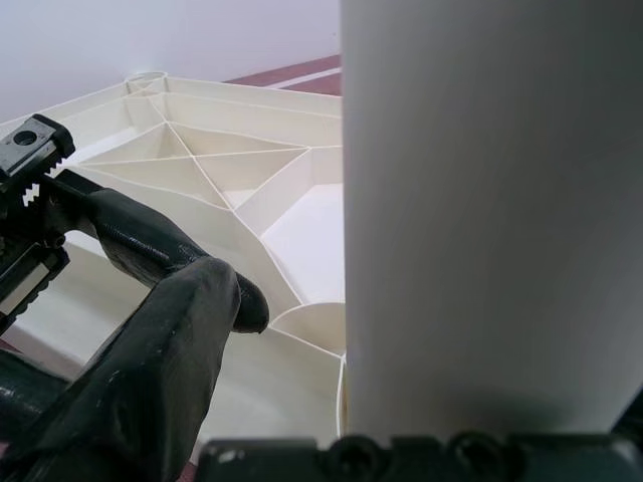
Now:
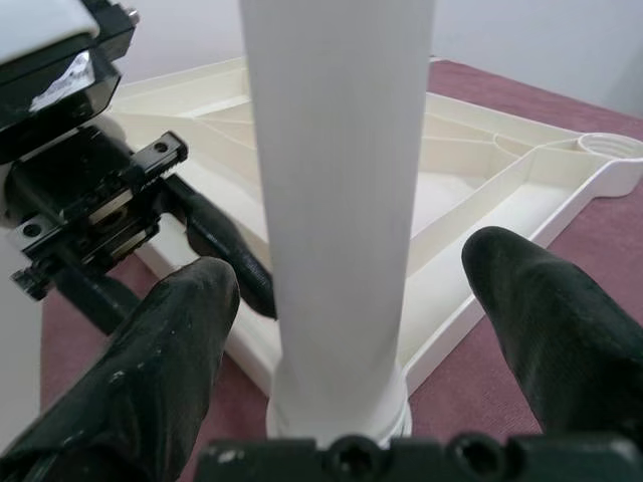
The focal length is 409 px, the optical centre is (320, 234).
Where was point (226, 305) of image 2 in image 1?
on the gripper
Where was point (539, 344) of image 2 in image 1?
on the gripper
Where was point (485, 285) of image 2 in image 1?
on the gripper
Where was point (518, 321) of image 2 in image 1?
on the gripper
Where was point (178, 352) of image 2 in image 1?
on the gripper
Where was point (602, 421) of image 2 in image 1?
on the gripper
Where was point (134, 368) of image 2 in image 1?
on the gripper
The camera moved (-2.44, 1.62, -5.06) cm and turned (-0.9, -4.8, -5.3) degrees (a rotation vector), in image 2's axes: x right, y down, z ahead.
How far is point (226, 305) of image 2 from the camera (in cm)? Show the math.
Match in image 1: it moves with the camera, so can't triangulate
Depth ≈ 9.2 cm
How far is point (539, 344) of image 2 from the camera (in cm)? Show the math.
Match in image 1: it moves with the camera, so can't triangulate
Depth ≈ 7.4 cm
